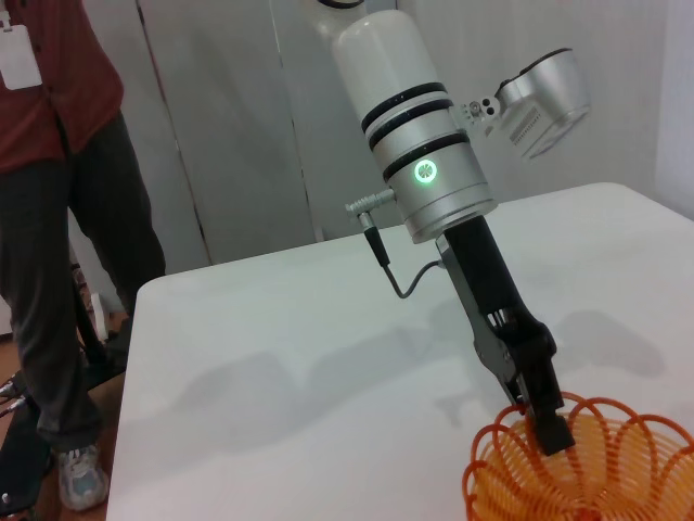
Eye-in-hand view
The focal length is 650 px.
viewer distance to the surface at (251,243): 2.15 m.
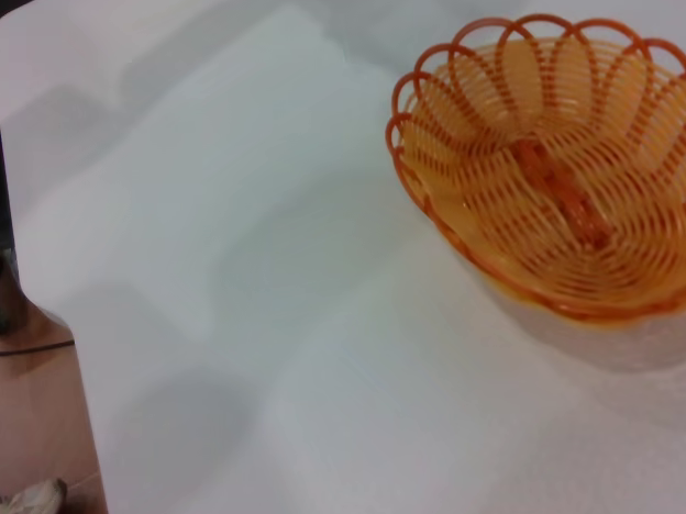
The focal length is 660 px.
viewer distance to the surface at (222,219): 0.39 m.
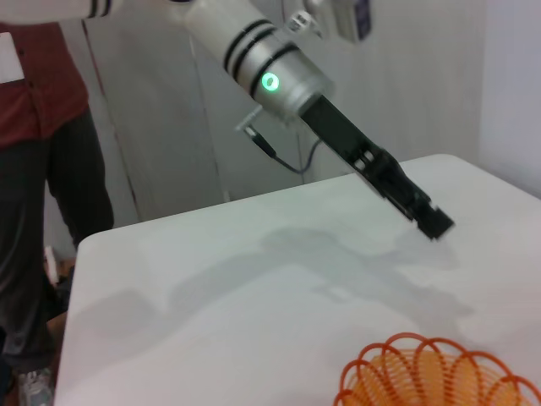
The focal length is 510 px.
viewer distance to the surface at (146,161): 2.04 m.
